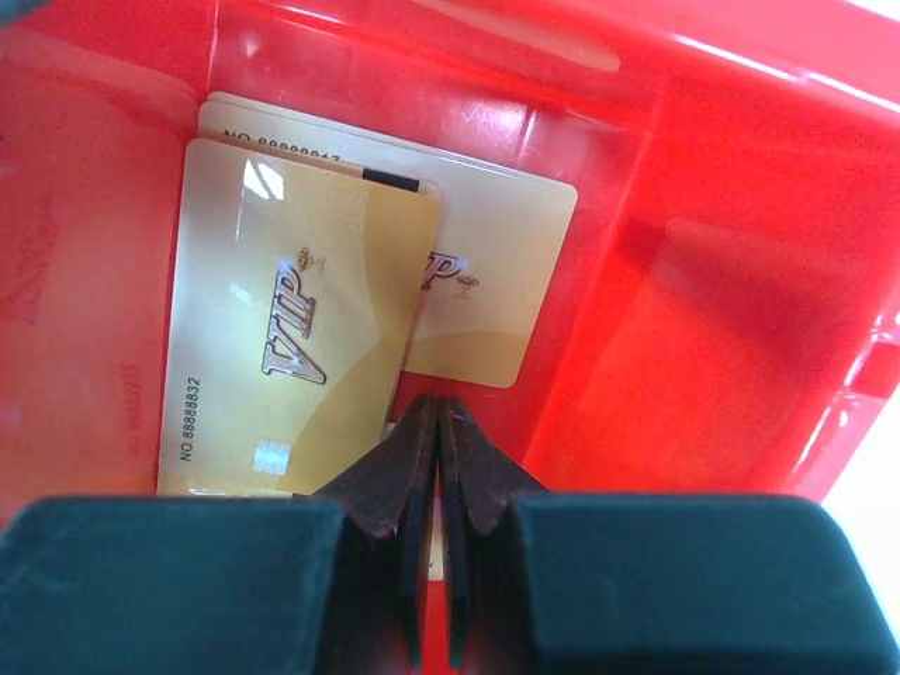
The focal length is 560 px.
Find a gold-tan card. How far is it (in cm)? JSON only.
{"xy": [301, 260], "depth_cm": 12.8}
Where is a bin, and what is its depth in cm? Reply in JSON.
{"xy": [713, 348], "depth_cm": 10.6}
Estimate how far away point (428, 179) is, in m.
0.13
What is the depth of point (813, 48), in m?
0.07
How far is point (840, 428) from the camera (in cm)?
8.4
